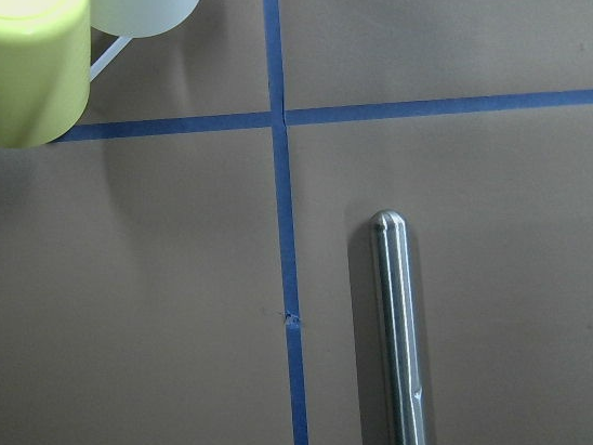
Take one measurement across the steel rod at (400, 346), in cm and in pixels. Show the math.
Actual size ≈ 2.0 cm
Edge pixels: (385, 347), (417, 345)
Size in the image = sqrt((417 - 385)^2 + (347 - 345)^2) = 32 px
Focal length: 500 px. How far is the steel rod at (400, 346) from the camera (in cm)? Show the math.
Depth = focal length * actual size / size in the image = 500 * 2.0 / 32 = 31.2 cm
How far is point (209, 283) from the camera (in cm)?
33.1
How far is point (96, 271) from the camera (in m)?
0.327
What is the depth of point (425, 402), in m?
0.344
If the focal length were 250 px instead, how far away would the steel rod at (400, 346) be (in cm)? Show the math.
Depth = focal length * actual size / size in the image = 250 * 2.0 / 32 = 15.6 cm
